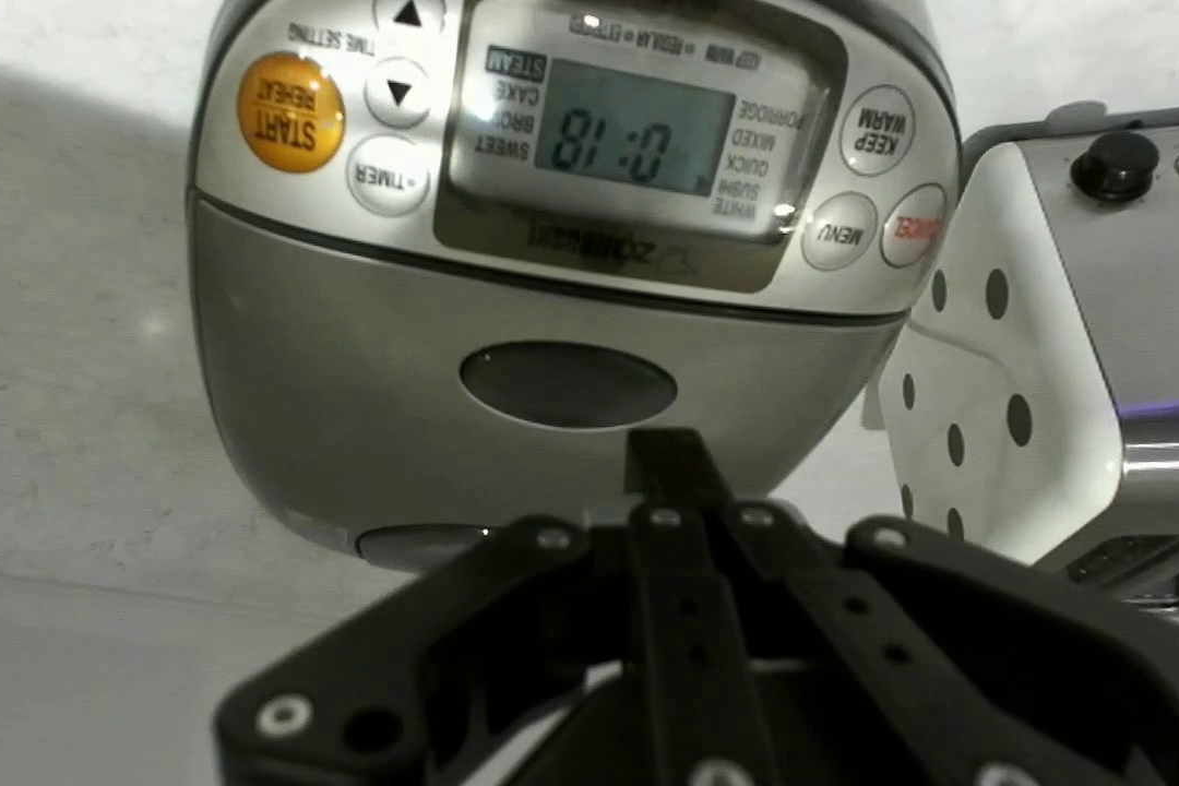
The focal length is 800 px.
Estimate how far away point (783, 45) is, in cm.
17.7
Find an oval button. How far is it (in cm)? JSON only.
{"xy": [569, 385], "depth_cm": 22.2}
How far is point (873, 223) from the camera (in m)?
0.200
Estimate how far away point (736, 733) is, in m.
0.074
